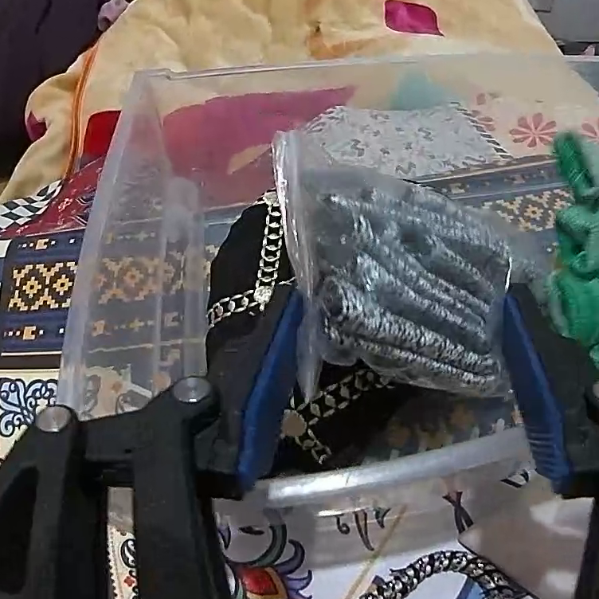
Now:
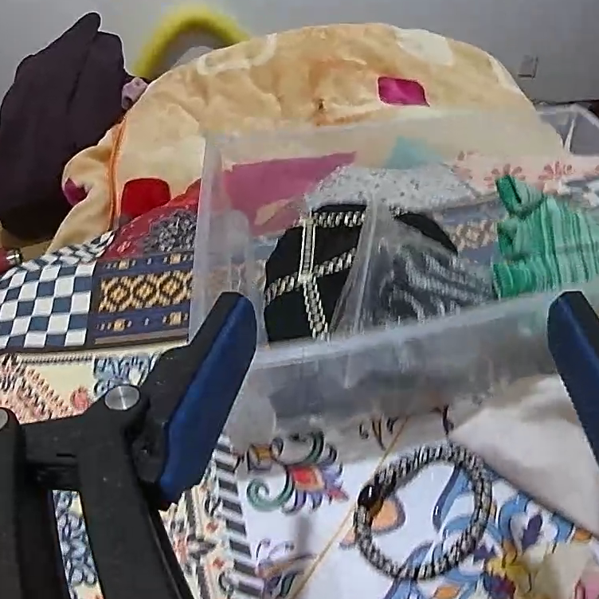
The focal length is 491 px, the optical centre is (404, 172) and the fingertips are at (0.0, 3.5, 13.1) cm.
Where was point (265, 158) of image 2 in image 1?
[236, 94]
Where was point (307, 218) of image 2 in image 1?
[278, 190]
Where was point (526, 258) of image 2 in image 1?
out of view
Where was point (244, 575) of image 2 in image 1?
out of view
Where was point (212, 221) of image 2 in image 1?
[127, 197]
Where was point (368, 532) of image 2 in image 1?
out of view
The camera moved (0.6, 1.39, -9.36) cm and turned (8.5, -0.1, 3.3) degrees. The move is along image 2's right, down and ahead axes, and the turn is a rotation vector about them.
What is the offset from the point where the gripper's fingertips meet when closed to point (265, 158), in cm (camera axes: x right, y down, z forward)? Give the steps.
In image 1: (236, 94)
Lens distortion: too large to triangulate
Estimated depth: about 28.9 cm
Right of the camera: about -8.4 cm
Down from the camera: about -0.8 cm
Offset = (right, down, depth) - fingertips = (-8.4, -0.8, 28.9) - (0.0, 3.5, 13.1) = (-8.4, -4.3, 15.8) cm
Between the fingers? no
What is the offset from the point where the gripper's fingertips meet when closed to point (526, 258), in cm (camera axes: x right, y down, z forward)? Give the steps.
In image 1: out of view, so can't triangulate
Estimated depth: about 22.5 cm
Right of the camera: about 5.8 cm
Down from the camera: about 4.1 cm
Offset = (right, down, depth) - fingertips = (5.8, 4.1, 22.5) - (0.0, 3.5, 13.1) = (5.8, 0.6, 9.4) cm
Between the fingers? no
